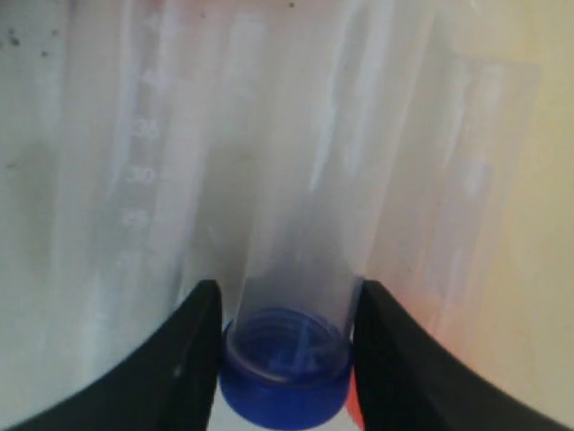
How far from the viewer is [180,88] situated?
0.098 metres

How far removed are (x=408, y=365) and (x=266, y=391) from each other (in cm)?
3.4

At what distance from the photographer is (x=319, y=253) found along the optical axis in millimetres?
120

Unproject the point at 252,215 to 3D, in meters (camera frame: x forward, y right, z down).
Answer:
(0.114, -0.008, 0.000)

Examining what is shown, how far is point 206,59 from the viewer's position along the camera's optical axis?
9.7 centimetres

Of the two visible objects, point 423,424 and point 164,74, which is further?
point 164,74

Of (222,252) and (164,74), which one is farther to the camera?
(222,252)

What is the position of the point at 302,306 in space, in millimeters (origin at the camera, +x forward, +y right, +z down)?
(125, 4, 24)

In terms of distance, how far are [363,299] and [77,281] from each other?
0.218 feet

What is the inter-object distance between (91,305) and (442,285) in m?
0.087

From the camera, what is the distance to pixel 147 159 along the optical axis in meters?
0.103

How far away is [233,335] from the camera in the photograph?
0.110m

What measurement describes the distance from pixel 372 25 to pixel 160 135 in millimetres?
50

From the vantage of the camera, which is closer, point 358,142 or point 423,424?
point 423,424

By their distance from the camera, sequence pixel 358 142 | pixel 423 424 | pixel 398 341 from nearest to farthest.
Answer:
pixel 423 424 < pixel 398 341 < pixel 358 142

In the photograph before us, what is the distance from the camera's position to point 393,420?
8.5cm

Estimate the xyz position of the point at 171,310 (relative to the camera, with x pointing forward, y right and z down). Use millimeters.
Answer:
(122, -29, 24)

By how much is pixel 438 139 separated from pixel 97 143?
7.5cm

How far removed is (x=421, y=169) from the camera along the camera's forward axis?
0.112 metres

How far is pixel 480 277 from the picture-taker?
124 millimetres

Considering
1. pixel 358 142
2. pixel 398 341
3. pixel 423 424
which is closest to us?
pixel 423 424

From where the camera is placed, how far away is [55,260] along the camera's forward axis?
111 mm
